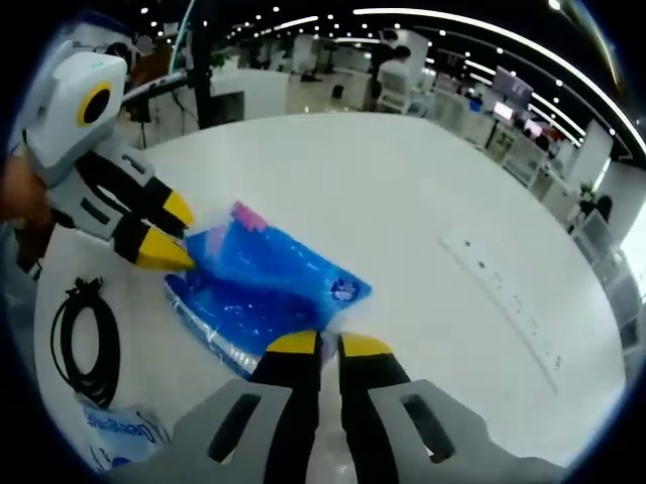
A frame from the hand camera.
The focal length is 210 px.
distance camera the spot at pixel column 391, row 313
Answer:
6.2 in
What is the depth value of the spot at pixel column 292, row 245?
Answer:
6.3 in
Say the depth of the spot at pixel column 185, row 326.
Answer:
4.9 in
